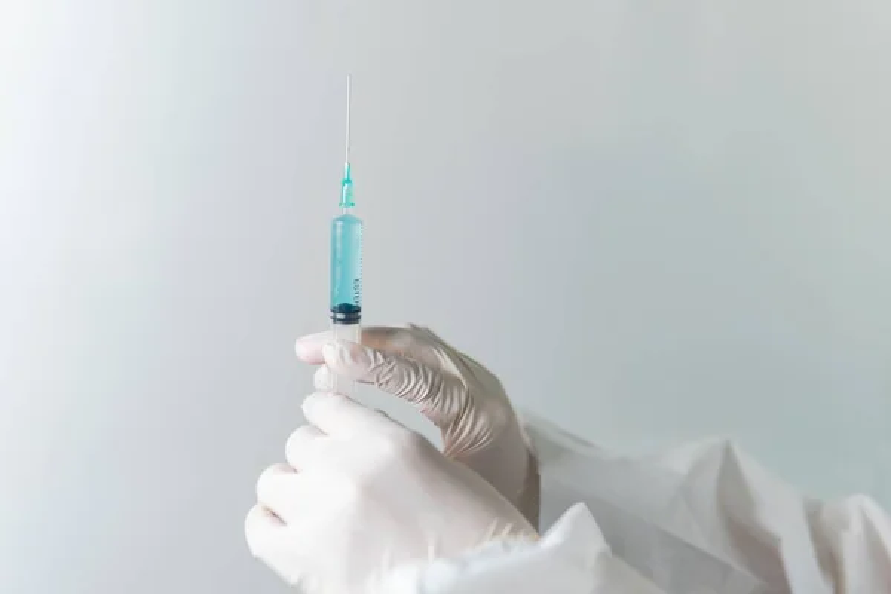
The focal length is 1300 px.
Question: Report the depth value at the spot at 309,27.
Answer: about 0.65 metres

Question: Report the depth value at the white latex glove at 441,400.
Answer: about 0.57 metres

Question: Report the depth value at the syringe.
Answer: about 0.55 metres

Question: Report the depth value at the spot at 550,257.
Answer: about 0.70 metres

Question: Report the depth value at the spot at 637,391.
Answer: about 0.72 metres

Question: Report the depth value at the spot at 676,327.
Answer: about 0.72 metres

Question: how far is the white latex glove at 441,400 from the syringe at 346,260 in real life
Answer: about 0.07 metres

